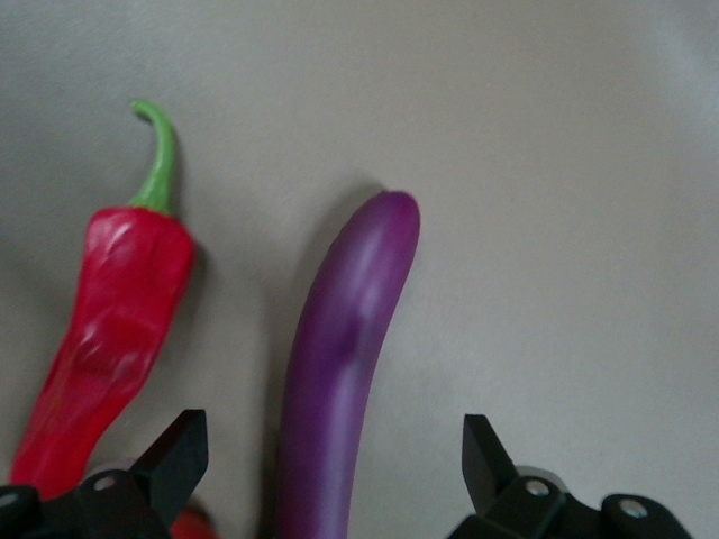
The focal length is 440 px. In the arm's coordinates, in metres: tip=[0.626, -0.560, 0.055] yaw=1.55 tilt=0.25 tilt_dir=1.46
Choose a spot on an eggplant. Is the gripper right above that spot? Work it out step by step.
Eggplant: pixel (337, 370)
Where the gripper would land: (327, 418)
Error right in the image ≈ 0.005 m
Error up in the image ≈ 0.021 m
Image right, in the arm's axes = (cos(yaw), sin(yaw)) = (cos(1.55), sin(1.55)) = (0.021, 1.000)
Image up, in the arm's axes = (-sin(yaw), cos(yaw)) = (-1.000, 0.021)
Move = error right × image right + error up × image up = 0.005 × (0.021, 1.000) + 0.021 × (-1.000, 0.021) = (-0.021, 0.005) m
Target = tip + move = (0.626, -0.560) + (-0.021, 0.005) = (0.605, -0.555) m
Distance to move = √((-0.021)² + 0.005²) = 0.022 m
Lined up (within 0.02 m)? 0.022 ≥ 0.02, so no
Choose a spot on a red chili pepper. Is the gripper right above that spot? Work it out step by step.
Red chili pepper: pixel (111, 320)
Where the gripper would land: (327, 418)
Error right in the image ≈ -0.080 m
Error up in the image ≈ 0.046 m
Image right, in the arm's axes = (cos(yaw), sin(yaw)) = (cos(1.55), sin(1.55)) = (0.021, 1.000)
Image up, in the arm's axes = (-sin(yaw), cos(yaw)) = (-1.000, 0.021)
Move = error right × image right + error up × image up = -0.080 × (0.021, 1.000) + 0.046 × (-1.000, 0.021) = (-0.048, -0.079) m
Target = tip + move = (0.626, -0.560) + (-0.048, -0.079) = (0.578, -0.639) m
Distance to move = √((-0.048)² + (-0.079)²) = 0.092 m
Lined up (within 0.02 m)? 0.092 ≥ 0.02, so no
